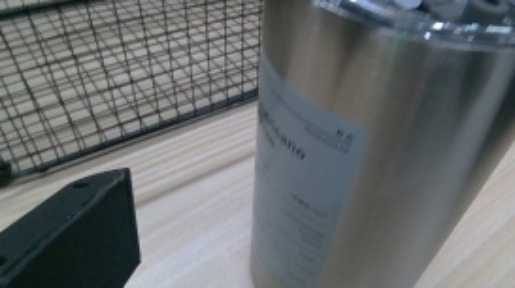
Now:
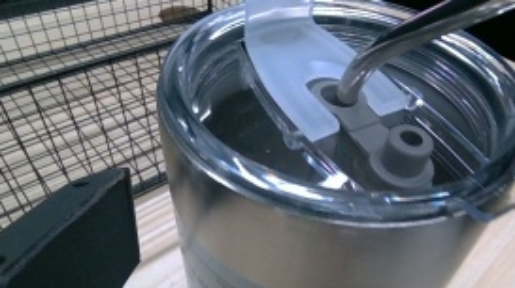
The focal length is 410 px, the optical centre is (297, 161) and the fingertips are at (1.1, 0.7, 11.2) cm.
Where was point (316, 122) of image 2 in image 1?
out of view
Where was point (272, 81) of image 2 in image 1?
out of view
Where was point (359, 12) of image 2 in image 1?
out of view
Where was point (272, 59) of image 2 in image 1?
out of view
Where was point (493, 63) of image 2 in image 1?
out of view
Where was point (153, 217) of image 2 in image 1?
[202, 142]
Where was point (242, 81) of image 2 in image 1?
out of view
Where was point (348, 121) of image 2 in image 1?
out of view
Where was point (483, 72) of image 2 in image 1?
out of view
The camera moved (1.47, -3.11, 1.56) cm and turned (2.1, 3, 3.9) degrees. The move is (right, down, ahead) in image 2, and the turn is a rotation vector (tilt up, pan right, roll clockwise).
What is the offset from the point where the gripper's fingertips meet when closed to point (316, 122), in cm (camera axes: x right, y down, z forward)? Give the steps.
In image 1: out of view, so can't triangulate
Estimated depth ≈ 10.0 cm
Right of the camera = (x − centre x) × depth / focal length = (316 − 297) × 10.0 / 410 = 0.5 cm
Down from the camera = (y − centre y) × depth / focal length = (122 − 161) × 10.0 / 410 = -1.0 cm
Offset = (right, down, depth) − fingertips = (0.5, -1.0, 10.0) − (1.1, 0.7, 11.2) = (-0.6, -1.7, -1.2) cm
Would closing now pinch that exact spot? no
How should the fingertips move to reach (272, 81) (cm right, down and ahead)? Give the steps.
In image 1: out of view, so can't triangulate
Estimated depth ≈ 11.0 cm
Right of the camera = (x − centre x) × depth / focal length = (272 − 297) × 11.0 / 410 = -0.7 cm
Down from the camera = (y − centre y) × depth / focal length = (81 − 161) × 11.0 / 410 = -2.1 cm
Offset = (right, down, depth) − fingertips = (-0.7, -2.1, 11.0) − (1.1, 0.7, 11.2) = (-1.8, -2.8, -0.2) cm
Would closing now pinch that exact spot? no
